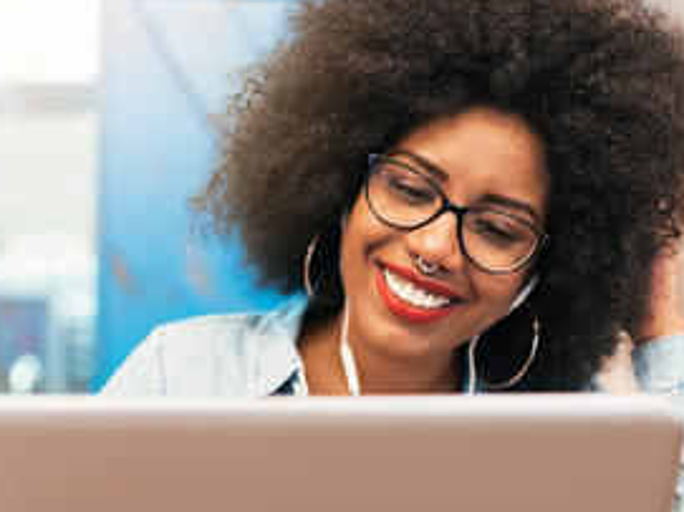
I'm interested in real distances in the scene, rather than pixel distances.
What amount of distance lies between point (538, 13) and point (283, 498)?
0.94 m

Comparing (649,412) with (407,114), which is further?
(407,114)

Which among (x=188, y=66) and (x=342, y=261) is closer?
(x=342, y=261)

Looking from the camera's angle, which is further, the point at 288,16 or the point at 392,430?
the point at 288,16

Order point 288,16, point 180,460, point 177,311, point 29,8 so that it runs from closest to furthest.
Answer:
point 180,460 → point 288,16 → point 177,311 → point 29,8

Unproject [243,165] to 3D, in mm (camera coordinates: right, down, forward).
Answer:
(-131, -119, 1610)

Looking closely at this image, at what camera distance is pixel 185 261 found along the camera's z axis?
2726mm

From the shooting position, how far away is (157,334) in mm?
1546

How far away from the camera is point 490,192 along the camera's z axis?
1.37m

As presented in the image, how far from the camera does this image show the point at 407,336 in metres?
1.40

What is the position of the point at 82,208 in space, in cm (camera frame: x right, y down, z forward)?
(-126, -23, 583)

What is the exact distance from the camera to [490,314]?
4.74 feet

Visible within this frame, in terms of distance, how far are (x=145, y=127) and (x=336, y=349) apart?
4.31ft

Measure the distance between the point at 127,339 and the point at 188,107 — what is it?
54 cm

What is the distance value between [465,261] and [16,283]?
4014 millimetres

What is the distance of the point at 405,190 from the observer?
4.52ft

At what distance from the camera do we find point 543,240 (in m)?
1.39

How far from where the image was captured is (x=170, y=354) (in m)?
1.51

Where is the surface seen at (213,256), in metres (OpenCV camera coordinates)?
(-0.29, 0.00, 2.71)

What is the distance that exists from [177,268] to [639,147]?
1479 millimetres

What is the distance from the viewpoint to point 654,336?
1.34 m

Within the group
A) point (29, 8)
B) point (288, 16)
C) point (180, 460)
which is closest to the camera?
point (180, 460)

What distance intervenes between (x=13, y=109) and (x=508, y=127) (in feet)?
14.6
